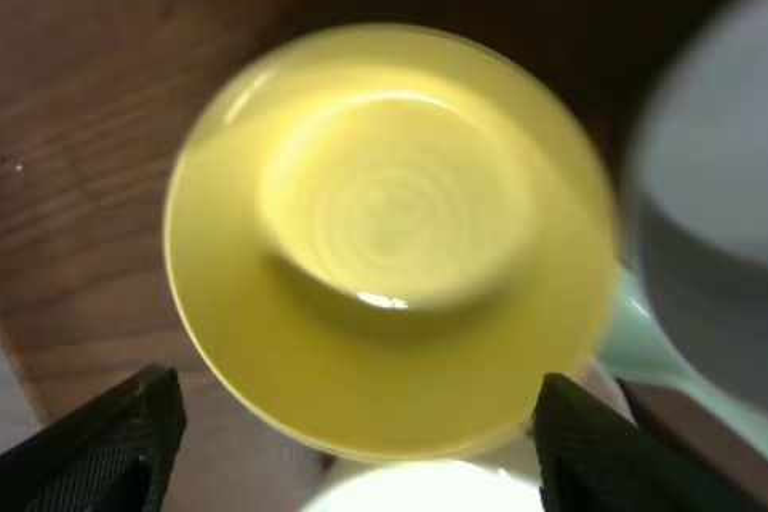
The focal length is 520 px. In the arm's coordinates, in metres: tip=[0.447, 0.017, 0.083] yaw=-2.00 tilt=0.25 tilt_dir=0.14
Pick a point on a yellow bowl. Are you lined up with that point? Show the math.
Yellow bowl: pixel (391, 234)
Where the gripper would land: (388, 268)
Gap right in the image ≈ 0.001 m
Gap up in the image ≈ 0.012 m
Image right, in the arm's axes = (cos(yaw), sin(yaw)) = (cos(-2.00), sin(-2.00)) = (-0.416, -0.909)
Image up, in the arm's axes = (-sin(yaw), cos(yaw)) = (0.909, -0.416)
Move = gap right · image right + gap up · image up = 0.001 · (-0.416, -0.909) + 0.012 · (0.909, -0.416) = (0.010, -0.006) m
Target = tip + move = (0.447, 0.017) + (0.010, -0.006) = (0.457, 0.011) m
Length of the move = √(0.010² + (-0.006)²) = 0.012 m
Lined up (within 0.02 m)? 0.012 < 0.02, so yes
